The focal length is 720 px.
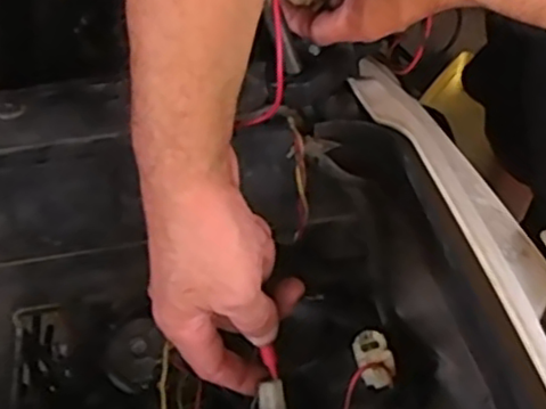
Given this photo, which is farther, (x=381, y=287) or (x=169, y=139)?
(x=381, y=287)

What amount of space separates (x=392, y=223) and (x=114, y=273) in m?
0.205

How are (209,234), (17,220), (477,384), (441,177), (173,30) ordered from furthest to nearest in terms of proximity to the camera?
(17,220) > (477,384) > (441,177) > (209,234) > (173,30)

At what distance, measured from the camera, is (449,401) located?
17.96 inches

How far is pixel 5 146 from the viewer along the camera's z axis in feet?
1.646

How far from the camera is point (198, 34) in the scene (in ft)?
1.022

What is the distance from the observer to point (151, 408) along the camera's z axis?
0.595 m

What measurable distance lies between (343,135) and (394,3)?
8.8 cm

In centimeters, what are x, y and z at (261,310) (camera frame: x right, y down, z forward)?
(-0.5, 5.5, 38.2)

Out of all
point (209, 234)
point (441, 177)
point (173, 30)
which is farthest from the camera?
point (441, 177)

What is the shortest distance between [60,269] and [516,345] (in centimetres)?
34.2

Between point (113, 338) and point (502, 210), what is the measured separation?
0.355 meters

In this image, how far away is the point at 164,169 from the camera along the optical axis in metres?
0.337

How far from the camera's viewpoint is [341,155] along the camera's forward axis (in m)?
0.461

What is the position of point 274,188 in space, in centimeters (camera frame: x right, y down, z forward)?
(0.1, -1.1, 49.1)

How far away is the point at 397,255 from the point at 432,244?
0.113 feet

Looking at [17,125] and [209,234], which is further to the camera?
[17,125]

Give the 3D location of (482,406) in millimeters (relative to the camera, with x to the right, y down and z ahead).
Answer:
(130, 125, 438)

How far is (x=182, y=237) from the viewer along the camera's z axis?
35.3cm

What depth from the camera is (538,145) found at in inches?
20.40

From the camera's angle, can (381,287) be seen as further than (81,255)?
No

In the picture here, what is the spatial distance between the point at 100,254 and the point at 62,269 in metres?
0.031

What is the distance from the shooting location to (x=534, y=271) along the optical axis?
0.369 m
